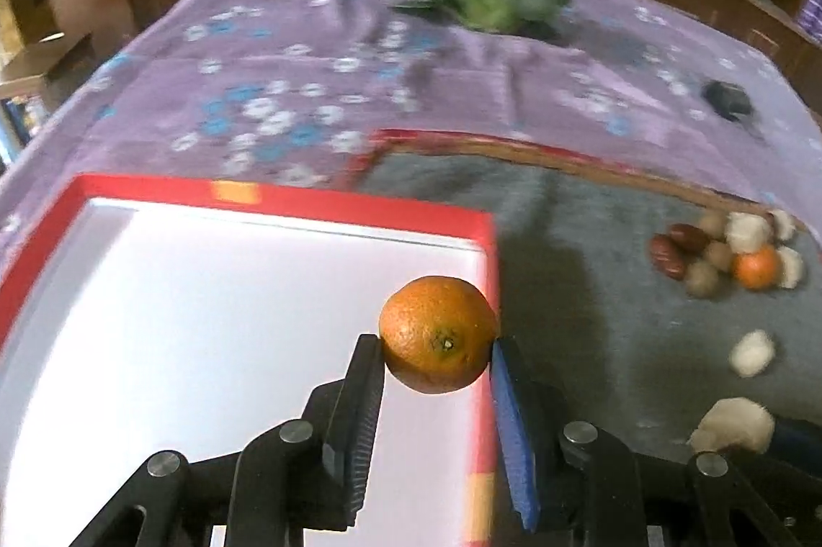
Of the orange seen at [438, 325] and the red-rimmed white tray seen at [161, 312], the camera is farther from the red-rimmed white tray.
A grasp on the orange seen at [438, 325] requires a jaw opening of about 32 millimeters.
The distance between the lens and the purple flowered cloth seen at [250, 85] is 322 millimeters.
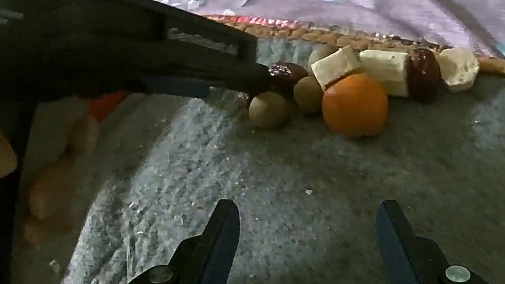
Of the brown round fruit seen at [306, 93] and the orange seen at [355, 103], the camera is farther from the brown round fruit.
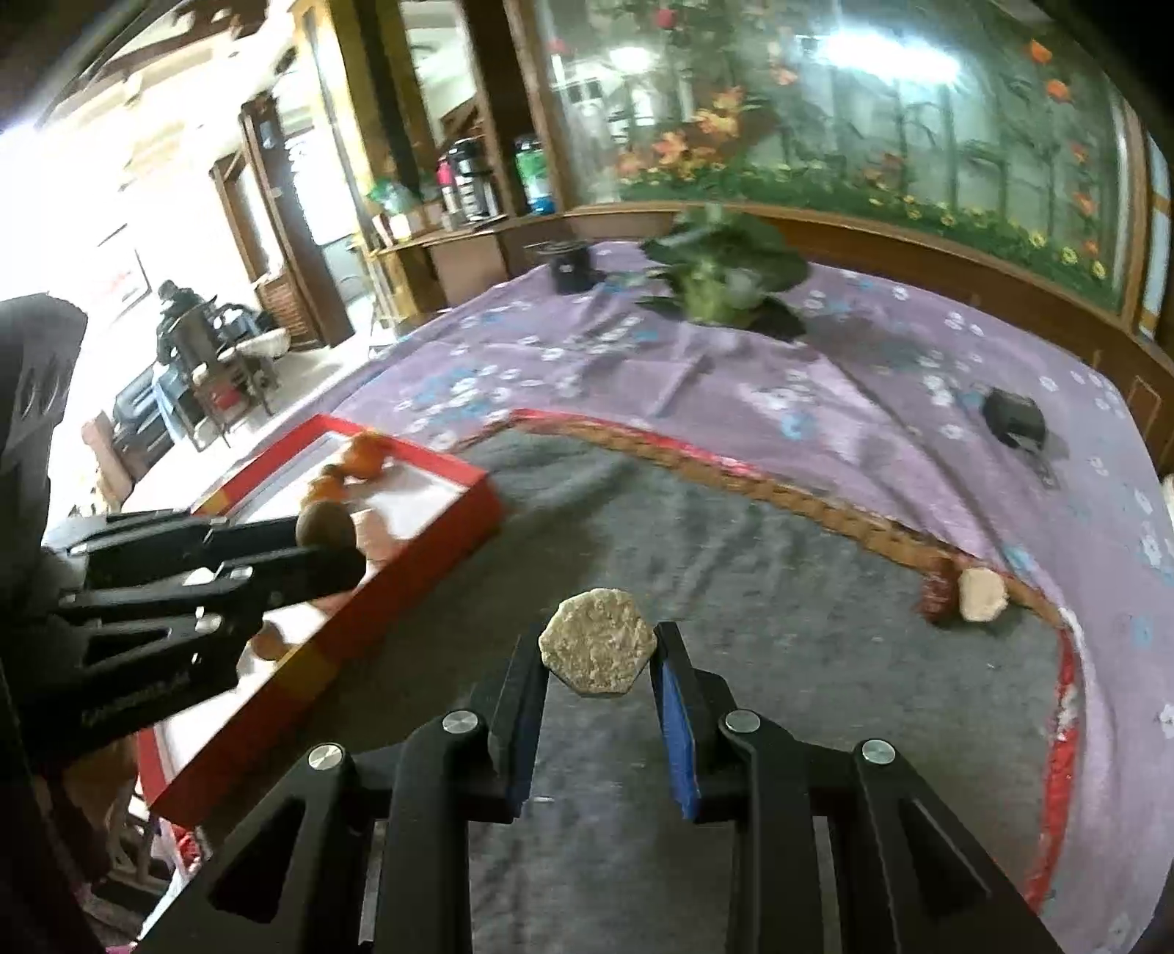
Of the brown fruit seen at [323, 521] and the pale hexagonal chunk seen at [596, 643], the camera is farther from the brown fruit.
